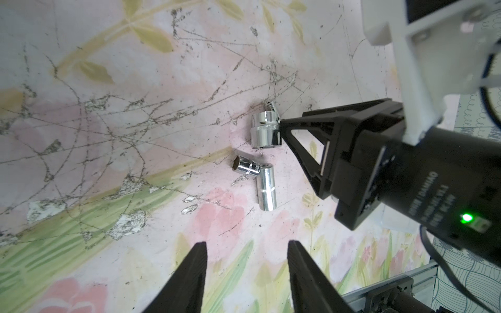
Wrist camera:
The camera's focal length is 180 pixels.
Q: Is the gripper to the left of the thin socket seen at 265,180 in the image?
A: Yes
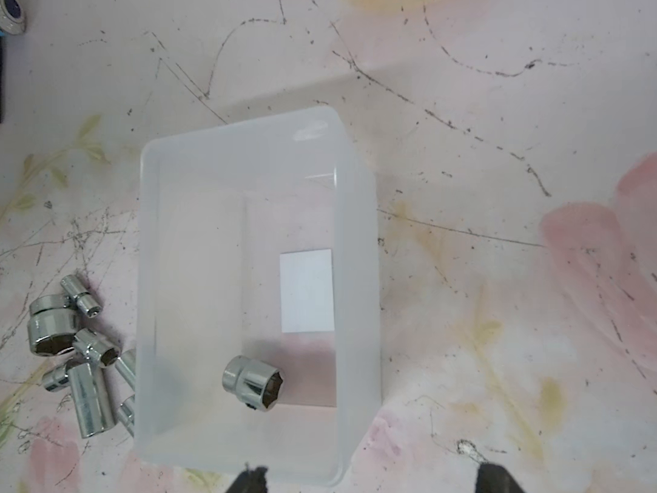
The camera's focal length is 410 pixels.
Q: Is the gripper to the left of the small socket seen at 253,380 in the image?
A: No
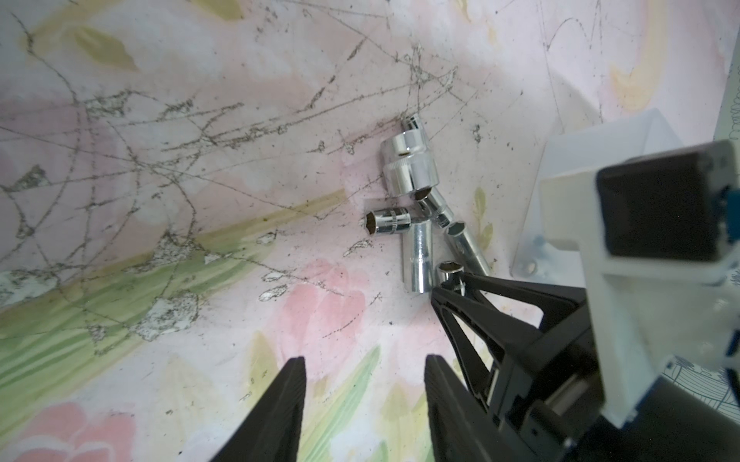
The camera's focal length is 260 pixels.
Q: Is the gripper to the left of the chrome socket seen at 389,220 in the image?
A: Yes
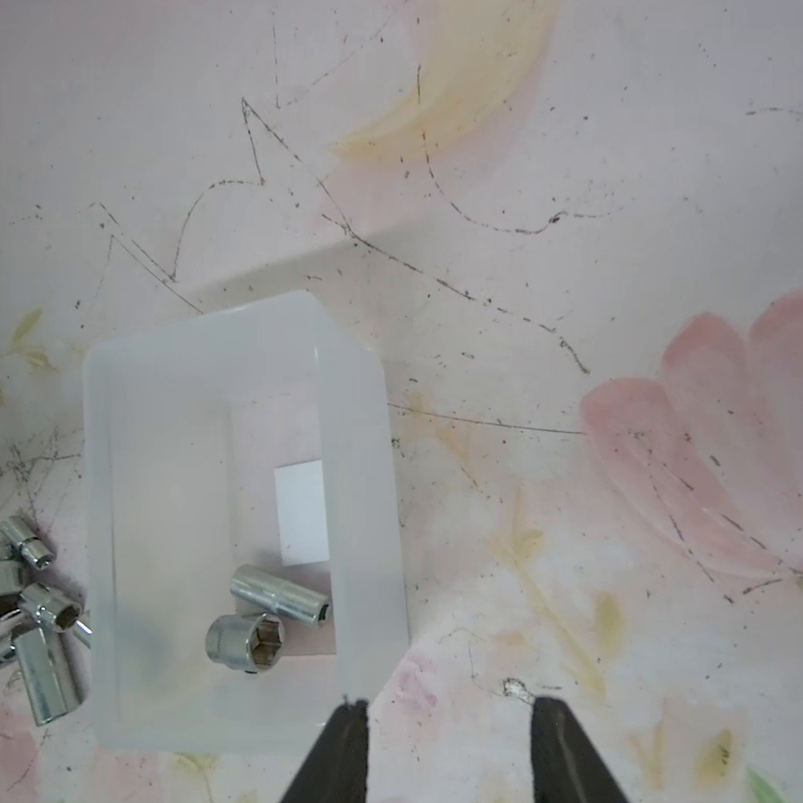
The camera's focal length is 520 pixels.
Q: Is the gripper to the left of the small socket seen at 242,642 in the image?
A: No
